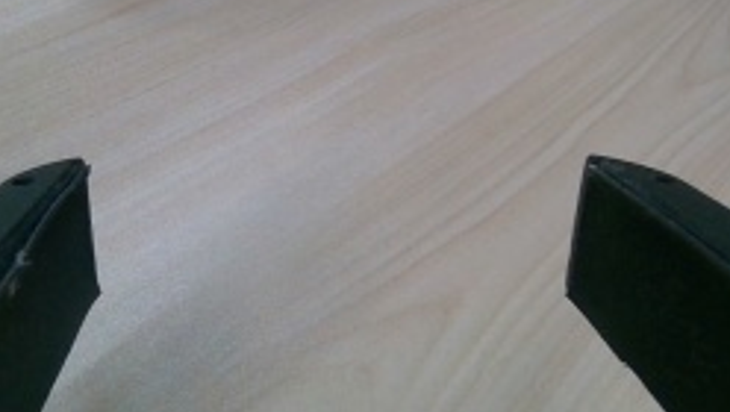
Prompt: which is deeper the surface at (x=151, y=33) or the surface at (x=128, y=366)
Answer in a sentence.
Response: It would be the surface at (x=151, y=33).

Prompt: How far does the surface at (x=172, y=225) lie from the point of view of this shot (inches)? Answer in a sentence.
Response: The camera is 6.0 inches from the surface at (x=172, y=225).

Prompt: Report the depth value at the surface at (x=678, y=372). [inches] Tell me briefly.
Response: Roughly 3.3 inches from the viewpoint.

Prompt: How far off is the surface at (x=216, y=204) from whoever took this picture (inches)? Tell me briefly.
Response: 6.3 inches or so.

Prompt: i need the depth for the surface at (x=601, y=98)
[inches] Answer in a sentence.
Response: The depth is 9.0 inches.

